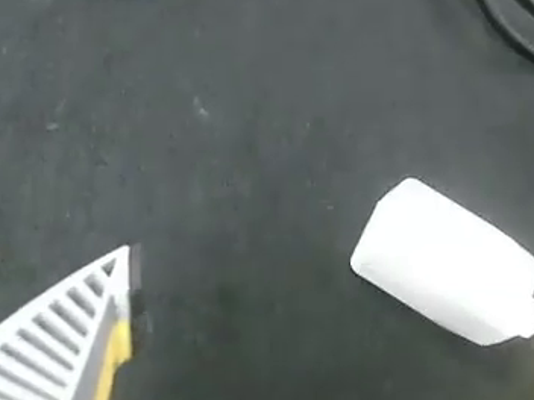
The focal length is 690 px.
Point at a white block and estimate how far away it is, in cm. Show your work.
Location: (448, 259)
Edge pixels: (431, 319), (489, 223)
Apparent size = √((489 - 431)² + (319 - 223)²) = 112 px
True size ≈ 3.4 cm
Distance = focal length × true size / apparent size = 690 × 3.4 / 112 = 20.9 cm
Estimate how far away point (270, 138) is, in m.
0.226
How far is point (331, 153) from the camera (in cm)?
23.0
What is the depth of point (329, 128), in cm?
23.4
